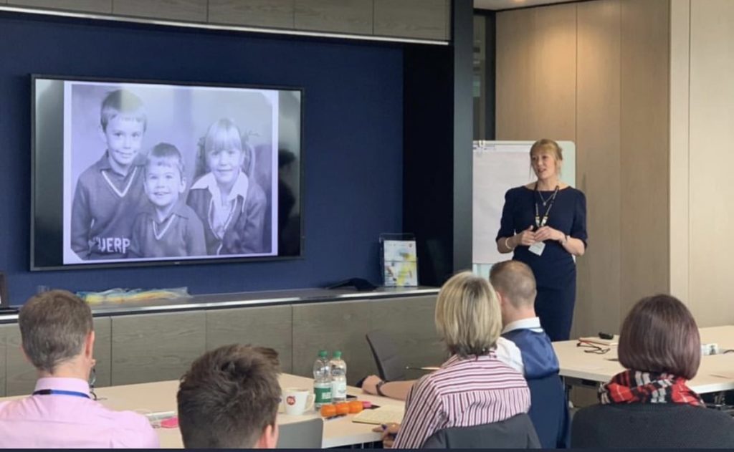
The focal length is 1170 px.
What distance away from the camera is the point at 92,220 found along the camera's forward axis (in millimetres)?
6922

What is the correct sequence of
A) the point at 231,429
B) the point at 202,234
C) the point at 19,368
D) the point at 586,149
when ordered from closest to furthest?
the point at 231,429 < the point at 19,368 < the point at 202,234 < the point at 586,149

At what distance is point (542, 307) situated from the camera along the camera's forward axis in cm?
714

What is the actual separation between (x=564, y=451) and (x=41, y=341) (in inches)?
56.6

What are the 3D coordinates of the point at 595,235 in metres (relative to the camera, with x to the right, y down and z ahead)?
(1.72, 0.07, 8.81)

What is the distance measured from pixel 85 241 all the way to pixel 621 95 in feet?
13.3

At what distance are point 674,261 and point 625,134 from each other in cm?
101

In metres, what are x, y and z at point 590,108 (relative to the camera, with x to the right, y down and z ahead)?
(1.69, -0.89, 8.82)

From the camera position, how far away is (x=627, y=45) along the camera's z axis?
28.1 feet

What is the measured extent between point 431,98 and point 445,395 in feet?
16.2

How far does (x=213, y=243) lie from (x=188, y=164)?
0.53m

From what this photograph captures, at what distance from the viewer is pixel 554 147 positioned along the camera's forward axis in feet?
22.8

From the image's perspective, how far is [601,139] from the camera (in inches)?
344

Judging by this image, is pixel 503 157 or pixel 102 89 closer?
pixel 102 89

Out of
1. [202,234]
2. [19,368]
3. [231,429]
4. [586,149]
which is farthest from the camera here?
[586,149]

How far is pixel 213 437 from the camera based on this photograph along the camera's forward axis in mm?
2236

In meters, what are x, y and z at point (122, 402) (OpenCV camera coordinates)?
(-0.91, 0.66, 4.34)

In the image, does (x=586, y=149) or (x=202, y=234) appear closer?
(x=202, y=234)

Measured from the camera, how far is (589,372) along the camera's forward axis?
16.2 feet

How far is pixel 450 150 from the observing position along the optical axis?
7988 millimetres

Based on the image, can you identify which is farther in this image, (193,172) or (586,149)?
(586,149)

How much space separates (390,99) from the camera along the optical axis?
8.36m

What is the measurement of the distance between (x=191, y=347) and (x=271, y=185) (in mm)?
1326
